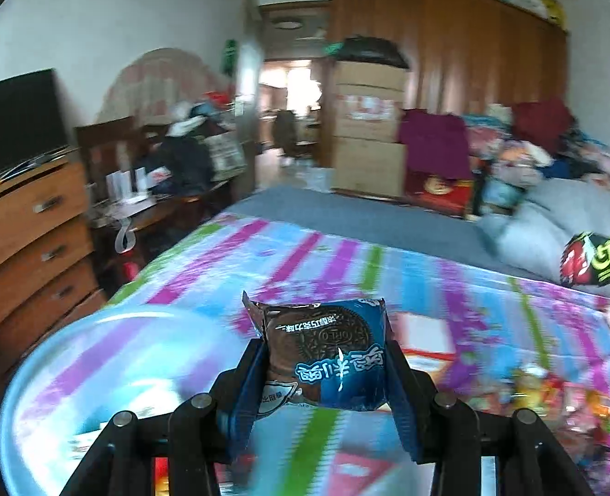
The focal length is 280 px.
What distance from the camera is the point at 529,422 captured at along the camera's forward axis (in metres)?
0.05

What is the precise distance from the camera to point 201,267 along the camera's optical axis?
66.8cm

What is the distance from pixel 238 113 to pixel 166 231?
121.3 centimetres

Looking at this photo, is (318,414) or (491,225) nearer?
(318,414)

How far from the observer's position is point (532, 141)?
1.21 m

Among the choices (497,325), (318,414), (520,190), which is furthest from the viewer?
(520,190)

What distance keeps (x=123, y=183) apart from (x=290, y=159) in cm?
293.7

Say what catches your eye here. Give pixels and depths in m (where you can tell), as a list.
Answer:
- black coffee sachet (593,258)
- pale blue round basin (48,383)
- blue Oreo packet (329,355): 0.100 m
- striped bedspread (421,272): 0.727 m

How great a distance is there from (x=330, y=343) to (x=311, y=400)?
2.4cm

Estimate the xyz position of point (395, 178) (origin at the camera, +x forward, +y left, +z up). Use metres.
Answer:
(1.567, -0.523, 0.414)

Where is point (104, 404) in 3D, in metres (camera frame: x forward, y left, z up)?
(0.297, 0.310, -0.222)

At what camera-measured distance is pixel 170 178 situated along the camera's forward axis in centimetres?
147.0

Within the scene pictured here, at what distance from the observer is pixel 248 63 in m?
2.01

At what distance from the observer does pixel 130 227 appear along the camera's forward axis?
114.4 centimetres

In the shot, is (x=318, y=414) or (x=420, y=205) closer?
(x=318, y=414)

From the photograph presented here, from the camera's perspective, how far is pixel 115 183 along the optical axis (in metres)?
1.22

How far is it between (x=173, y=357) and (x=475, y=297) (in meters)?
0.70

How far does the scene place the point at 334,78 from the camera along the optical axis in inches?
60.84
